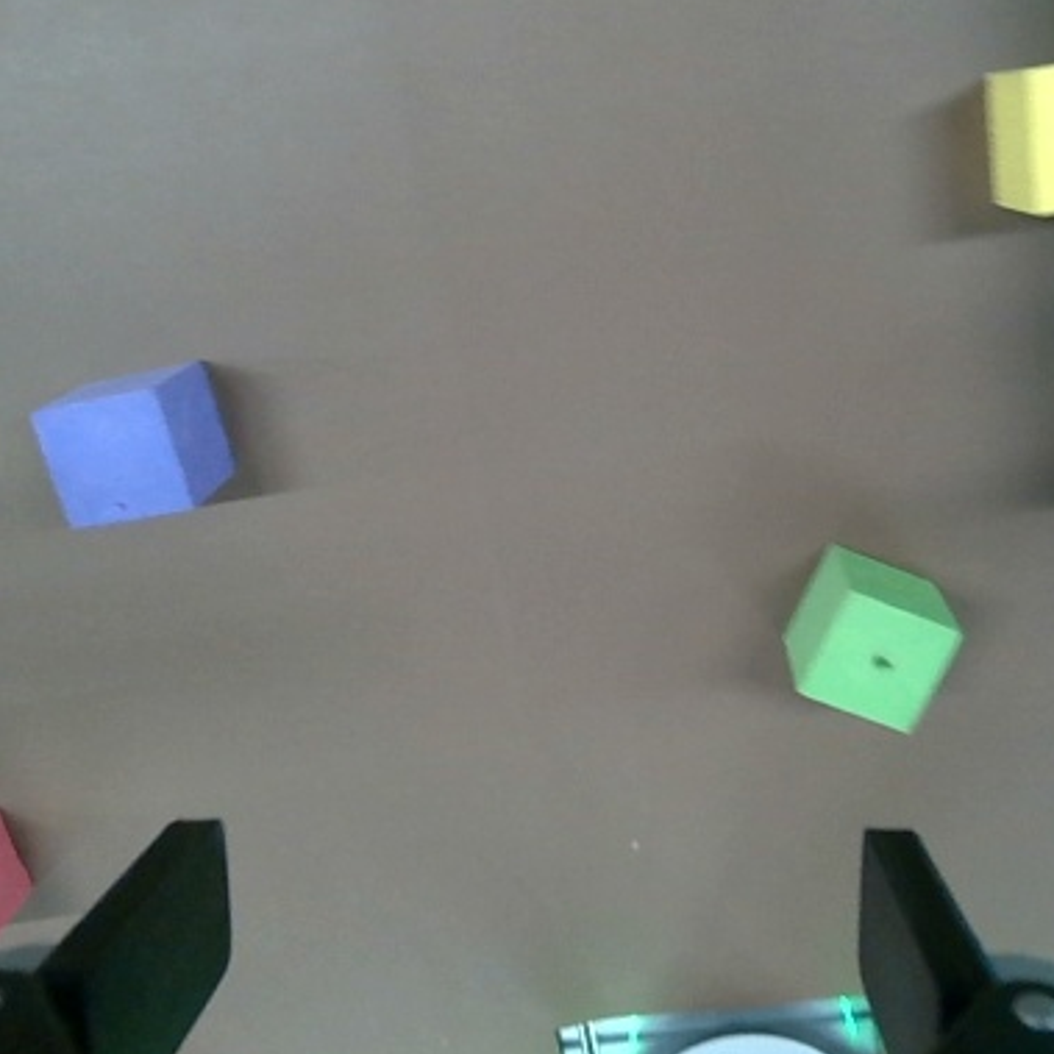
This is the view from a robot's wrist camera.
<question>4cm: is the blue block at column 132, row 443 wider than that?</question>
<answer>Yes</answer>
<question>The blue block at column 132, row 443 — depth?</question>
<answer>Approximately 49.7cm</answer>
